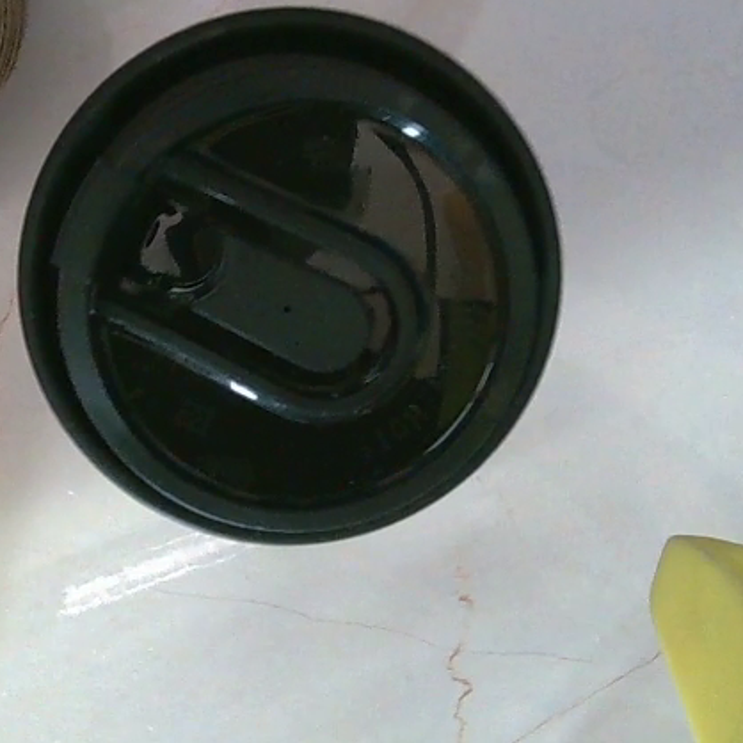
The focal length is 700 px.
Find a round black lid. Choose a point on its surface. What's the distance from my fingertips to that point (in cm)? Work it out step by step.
Where the fingertips would meet: at (308, 569), depth ≈ 9.4 cm
Round black lid: at (288, 272), depth ≈ 10.0 cm
Ahead = object depth − fingertip depth = 10.0 − 9.4 = 0.6 cm
Right of the fingertips ≈ -0.3 cm
Down from the fingertips ≈ -4.0 cm
Total distance = √(ahead² + right² + down²) = √(0.6² + (-0.3)² + (-4.0)²) = 4.1 cm
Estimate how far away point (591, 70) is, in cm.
21.6
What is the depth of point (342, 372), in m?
0.104
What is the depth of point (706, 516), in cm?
25.8
